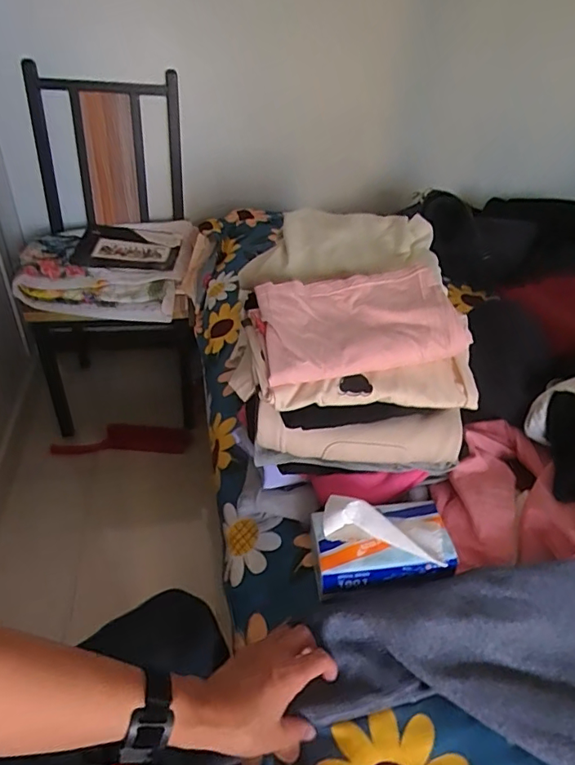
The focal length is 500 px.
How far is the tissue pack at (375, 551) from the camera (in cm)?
59.1
